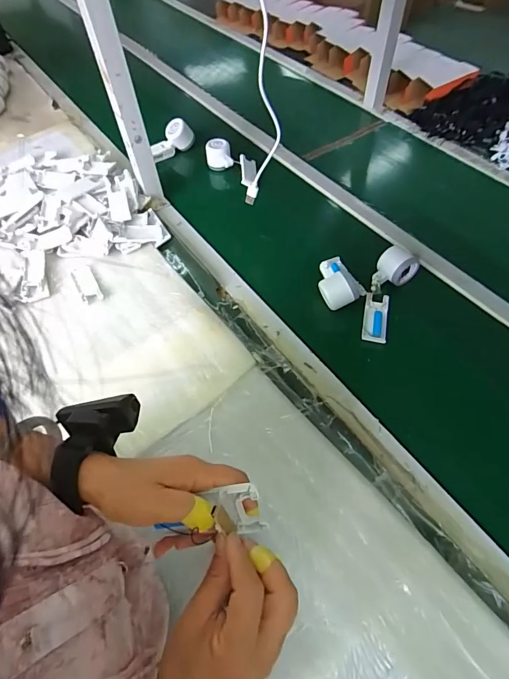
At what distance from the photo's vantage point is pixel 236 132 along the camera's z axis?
1.06m

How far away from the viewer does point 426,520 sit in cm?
48.9

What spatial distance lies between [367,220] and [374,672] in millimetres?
753

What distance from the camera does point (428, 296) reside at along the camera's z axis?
702 mm

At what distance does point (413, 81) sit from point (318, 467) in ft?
3.65

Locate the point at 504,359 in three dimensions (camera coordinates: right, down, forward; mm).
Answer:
(391, 31, 596)

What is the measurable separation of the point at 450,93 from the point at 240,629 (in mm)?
1327

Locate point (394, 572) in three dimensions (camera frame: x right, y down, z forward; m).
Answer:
(0.167, 0.278, 0.455)

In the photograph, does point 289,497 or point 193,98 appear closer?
point 289,497

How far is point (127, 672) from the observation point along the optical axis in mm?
242

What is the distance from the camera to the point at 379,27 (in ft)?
3.93

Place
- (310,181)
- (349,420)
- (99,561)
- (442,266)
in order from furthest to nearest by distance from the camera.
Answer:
(310,181), (442,266), (349,420), (99,561)

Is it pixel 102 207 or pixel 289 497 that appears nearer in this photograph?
pixel 289 497

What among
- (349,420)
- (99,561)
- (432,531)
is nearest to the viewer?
(99,561)

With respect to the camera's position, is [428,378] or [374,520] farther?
[428,378]

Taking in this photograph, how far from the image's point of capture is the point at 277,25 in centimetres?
134.5

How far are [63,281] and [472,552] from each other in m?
0.79

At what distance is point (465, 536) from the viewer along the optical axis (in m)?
0.48

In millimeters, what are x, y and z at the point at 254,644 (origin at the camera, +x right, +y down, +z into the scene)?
(0, 199, 248)

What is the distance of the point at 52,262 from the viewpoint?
762 mm

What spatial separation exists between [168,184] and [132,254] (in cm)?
34.8

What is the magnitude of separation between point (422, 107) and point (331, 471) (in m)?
1.04

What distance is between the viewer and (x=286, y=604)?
0.27m
